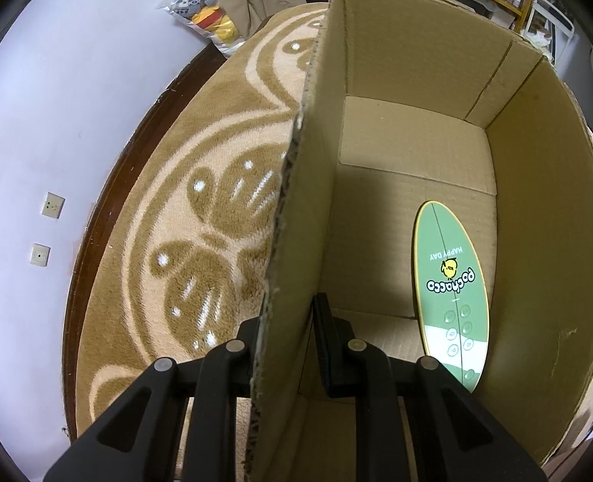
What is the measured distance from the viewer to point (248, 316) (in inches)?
6.45

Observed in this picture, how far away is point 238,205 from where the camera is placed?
18.7cm

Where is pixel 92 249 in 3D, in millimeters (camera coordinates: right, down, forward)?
(-876, 37, 741)

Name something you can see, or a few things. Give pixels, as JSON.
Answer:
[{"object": "corrugated cardboard box wall", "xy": [294, 235]}]

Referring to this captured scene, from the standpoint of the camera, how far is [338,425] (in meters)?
0.129

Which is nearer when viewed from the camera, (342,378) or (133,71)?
(342,378)

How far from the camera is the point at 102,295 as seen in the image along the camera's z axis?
200 millimetres

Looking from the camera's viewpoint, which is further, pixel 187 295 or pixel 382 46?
pixel 187 295

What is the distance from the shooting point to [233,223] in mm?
185

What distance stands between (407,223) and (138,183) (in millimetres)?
271

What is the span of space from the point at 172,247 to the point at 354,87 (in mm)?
206

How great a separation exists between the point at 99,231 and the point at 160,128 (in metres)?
0.510

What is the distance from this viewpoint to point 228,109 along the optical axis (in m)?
0.216

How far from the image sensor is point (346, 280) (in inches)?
5.77

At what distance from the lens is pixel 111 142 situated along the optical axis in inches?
25.89

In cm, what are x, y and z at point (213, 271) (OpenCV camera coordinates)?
(-6.5, 2.4, 17.9)

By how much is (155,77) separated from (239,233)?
967 mm

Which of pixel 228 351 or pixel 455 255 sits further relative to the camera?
pixel 455 255
